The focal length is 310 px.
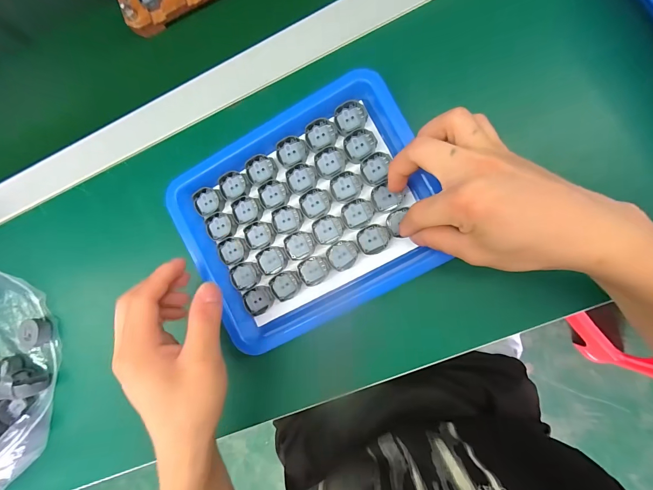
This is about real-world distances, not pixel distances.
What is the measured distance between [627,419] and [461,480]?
104.8 cm

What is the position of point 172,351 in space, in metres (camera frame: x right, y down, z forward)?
(-0.104, 0.071, 0.209)

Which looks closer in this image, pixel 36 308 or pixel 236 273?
pixel 236 273

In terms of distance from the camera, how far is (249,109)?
319 mm

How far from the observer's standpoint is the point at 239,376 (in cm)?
30.5

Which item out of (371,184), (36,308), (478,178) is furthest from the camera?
(36,308)

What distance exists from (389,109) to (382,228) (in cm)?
9.8

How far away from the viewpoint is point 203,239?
0.289 metres

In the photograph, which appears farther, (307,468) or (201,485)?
(307,468)

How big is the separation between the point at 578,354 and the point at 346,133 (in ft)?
3.449

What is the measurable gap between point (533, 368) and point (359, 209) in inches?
37.31

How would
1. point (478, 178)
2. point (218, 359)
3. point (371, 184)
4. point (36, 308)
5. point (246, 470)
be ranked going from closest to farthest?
point (478, 178), point (218, 359), point (371, 184), point (36, 308), point (246, 470)

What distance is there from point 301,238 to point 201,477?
7.60 inches

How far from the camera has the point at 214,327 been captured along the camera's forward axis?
223mm

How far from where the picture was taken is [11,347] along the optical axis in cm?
33.7

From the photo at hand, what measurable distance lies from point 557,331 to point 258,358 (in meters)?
0.971

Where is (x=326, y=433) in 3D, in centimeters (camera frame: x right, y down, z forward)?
(0.0, 22.3, 36.8)

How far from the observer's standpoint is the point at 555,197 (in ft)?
0.586

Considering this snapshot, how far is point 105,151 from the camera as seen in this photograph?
1.060 feet

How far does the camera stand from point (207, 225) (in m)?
0.293

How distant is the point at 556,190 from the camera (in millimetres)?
182

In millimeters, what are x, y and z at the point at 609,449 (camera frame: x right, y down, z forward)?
(828, 597, 912)

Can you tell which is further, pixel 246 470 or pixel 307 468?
pixel 246 470
